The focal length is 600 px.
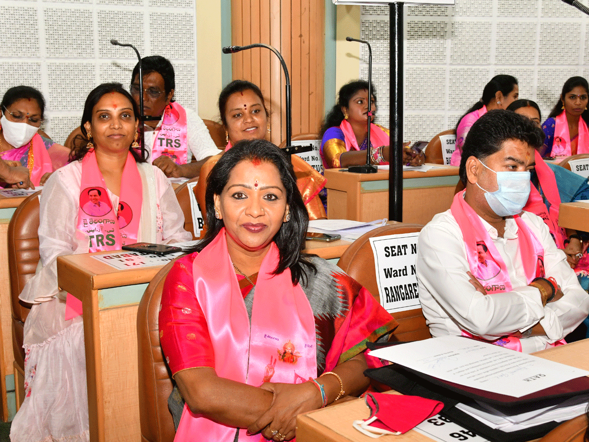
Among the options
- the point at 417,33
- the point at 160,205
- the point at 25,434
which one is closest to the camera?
the point at 25,434

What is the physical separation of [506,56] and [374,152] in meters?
3.34

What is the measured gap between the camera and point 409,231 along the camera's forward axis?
195cm

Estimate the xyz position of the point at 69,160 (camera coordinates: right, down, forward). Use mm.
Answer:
(-1025, -275, 2738)

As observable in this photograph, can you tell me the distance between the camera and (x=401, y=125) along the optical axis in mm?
2182

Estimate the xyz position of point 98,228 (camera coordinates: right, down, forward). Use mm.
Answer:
(-810, 32, 2484)

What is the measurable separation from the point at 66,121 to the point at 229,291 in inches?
164

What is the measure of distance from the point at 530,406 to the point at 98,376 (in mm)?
1221

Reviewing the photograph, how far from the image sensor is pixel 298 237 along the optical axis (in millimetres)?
1624

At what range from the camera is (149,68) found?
4.21m

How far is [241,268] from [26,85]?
406cm

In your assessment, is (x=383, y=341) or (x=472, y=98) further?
(x=472, y=98)

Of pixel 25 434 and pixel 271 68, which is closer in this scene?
pixel 25 434

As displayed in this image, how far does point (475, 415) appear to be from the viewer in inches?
38.4

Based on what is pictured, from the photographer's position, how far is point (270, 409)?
133 centimetres

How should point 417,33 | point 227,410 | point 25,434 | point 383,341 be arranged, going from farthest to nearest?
point 417,33 → point 25,434 → point 383,341 → point 227,410

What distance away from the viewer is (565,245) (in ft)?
9.43

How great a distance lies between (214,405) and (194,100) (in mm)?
4500

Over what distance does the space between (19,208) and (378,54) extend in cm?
459

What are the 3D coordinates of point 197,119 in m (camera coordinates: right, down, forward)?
(-0.73, -0.76, 4.52)

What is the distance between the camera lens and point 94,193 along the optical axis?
2.53 m

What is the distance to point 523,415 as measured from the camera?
3.12ft

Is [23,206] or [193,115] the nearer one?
[23,206]
